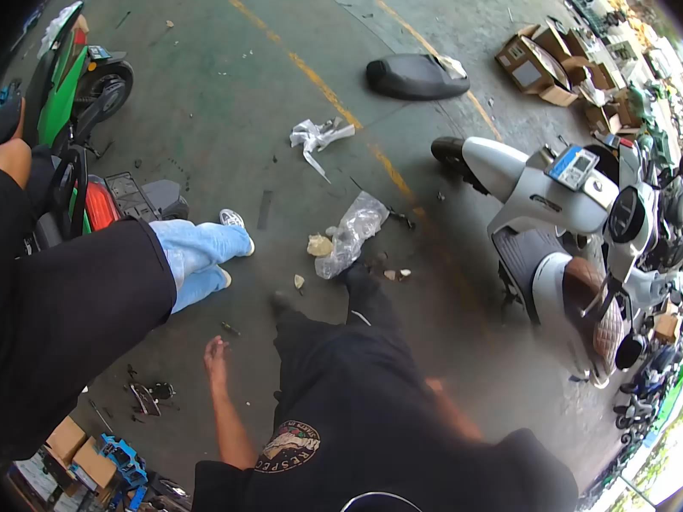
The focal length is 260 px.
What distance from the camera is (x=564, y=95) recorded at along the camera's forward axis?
1160 mm

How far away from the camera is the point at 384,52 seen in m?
1.230

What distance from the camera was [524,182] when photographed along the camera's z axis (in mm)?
773

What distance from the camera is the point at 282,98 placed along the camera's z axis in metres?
1.218

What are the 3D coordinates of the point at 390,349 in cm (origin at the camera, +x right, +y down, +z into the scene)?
(9.7, 18.6, 49.5)

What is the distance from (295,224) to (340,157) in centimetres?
42.0

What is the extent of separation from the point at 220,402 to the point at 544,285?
1.413 meters

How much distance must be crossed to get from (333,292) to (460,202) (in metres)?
0.873

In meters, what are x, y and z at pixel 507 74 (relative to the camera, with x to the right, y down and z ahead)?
(1.263, -1.424, 1.344)

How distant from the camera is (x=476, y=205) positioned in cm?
134.3

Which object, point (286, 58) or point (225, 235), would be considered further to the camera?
point (286, 58)

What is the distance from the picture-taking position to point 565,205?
61.2 cm

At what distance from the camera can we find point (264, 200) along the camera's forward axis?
4.233 feet

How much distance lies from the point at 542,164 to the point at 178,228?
1.193 m

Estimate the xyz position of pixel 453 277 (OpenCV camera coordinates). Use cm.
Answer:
(67.1, 12.7, 146.8)

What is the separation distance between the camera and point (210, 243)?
0.810 meters

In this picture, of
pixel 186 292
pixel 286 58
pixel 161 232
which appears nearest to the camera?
pixel 161 232

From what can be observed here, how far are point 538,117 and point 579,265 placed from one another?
4.553 ft

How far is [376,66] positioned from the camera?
46.90 inches

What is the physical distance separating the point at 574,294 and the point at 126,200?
1832 millimetres

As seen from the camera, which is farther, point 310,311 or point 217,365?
point 310,311

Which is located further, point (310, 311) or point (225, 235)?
point (310, 311)

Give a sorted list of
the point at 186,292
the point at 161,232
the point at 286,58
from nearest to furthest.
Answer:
the point at 161,232
the point at 186,292
the point at 286,58
